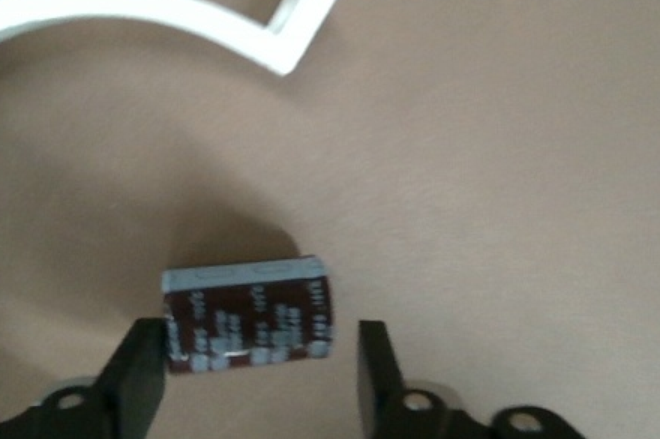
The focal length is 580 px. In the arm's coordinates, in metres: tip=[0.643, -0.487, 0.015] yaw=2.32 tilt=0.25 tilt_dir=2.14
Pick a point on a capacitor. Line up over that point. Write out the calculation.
Capacitor: at (248, 316)
Going straight down, the gripper lands at: (250, 346)
Error right in the picture ≈ -0.004 m
Error up in the picture ≈ 0.023 m
Picture right, in the arm's axes = (cos(yaw), sin(yaw)) = (cos(2.32), sin(2.32)) = (-0.681, 0.732)
Picture up, in the arm's axes = (-sin(yaw), cos(yaw)) = (-0.732, -0.681)
Move = error right × picture right + error up × picture up = -0.004 × (-0.681, 0.732) + 0.023 × (-0.732, -0.681) = (-0.014, -0.019) m
Target = tip + move = (0.643, -0.487) + (-0.014, -0.019) = (0.629, -0.506) m
Distance to move = √((-0.014)² + (-0.019)²) = 0.024 m
Lined up to begin with (within 0.02 m)? 0.024 ≥ 0.02, so no
